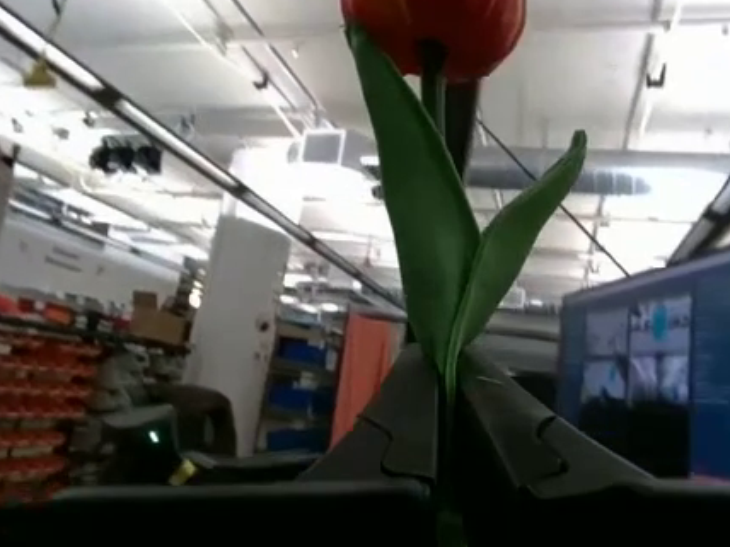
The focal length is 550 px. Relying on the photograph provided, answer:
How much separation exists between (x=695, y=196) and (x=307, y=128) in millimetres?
2492

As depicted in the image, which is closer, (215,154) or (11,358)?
(11,358)

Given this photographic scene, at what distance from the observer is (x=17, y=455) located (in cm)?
291.1

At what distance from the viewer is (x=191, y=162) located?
3.310 m

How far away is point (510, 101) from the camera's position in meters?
3.336

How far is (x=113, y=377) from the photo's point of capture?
3381mm

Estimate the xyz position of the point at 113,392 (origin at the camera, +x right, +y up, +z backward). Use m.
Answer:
(-1.515, -0.721, -3.372)

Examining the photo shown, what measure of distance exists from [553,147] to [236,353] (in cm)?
254.5

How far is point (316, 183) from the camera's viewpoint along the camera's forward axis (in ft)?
12.695

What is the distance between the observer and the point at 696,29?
2.487m

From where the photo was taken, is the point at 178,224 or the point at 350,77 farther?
the point at 178,224

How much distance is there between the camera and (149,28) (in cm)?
313.7

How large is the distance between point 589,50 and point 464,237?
314.2 cm

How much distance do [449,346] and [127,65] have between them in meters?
3.959

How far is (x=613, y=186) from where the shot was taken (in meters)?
3.330

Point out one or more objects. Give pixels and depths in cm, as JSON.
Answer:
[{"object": "orange tulip", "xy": [434, 7], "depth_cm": 10.8}]

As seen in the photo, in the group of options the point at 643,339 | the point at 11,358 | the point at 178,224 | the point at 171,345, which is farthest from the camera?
the point at 178,224

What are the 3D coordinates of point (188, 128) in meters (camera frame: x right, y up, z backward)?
(-1.241, 1.022, -3.940)
